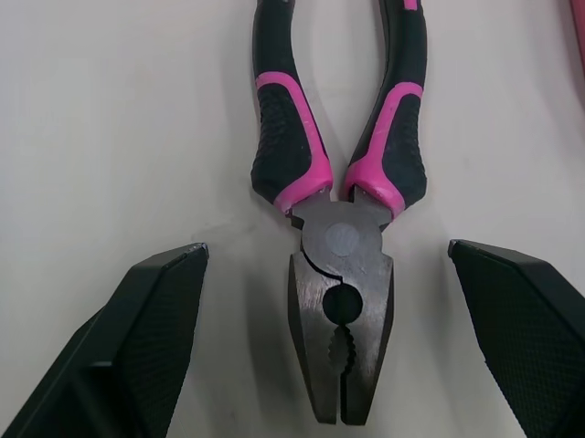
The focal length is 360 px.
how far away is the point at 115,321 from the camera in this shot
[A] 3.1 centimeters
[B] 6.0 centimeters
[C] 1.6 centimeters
B
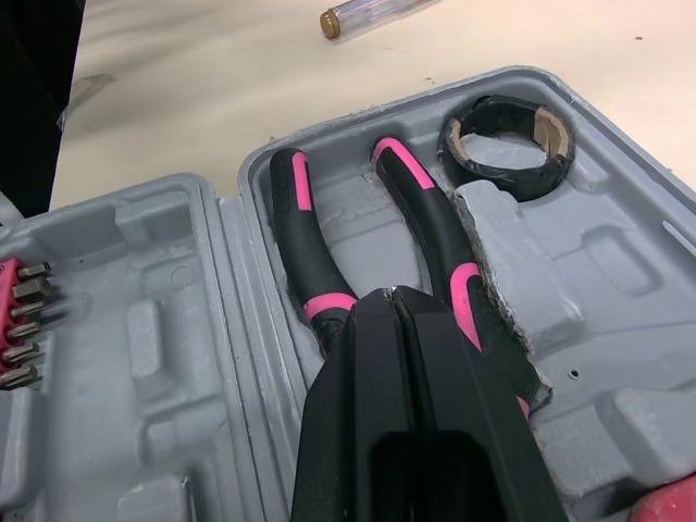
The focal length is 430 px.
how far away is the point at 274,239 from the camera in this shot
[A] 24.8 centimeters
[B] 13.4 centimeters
B
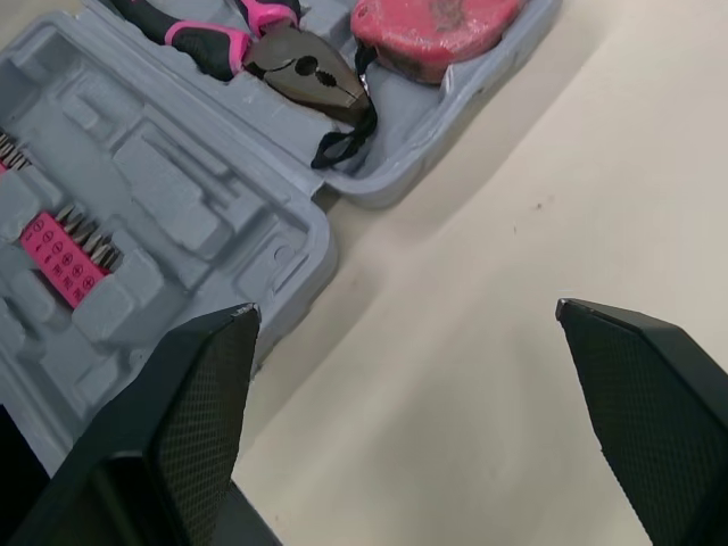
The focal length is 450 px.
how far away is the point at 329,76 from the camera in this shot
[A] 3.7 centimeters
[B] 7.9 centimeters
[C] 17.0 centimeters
C
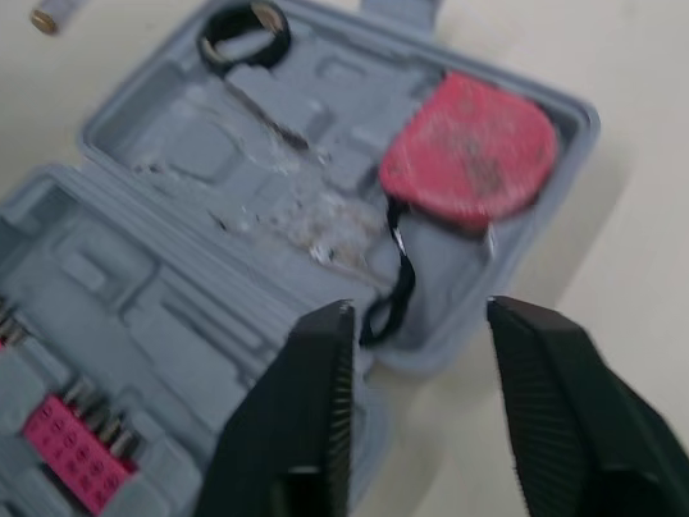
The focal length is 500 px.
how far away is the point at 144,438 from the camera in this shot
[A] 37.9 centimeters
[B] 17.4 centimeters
B
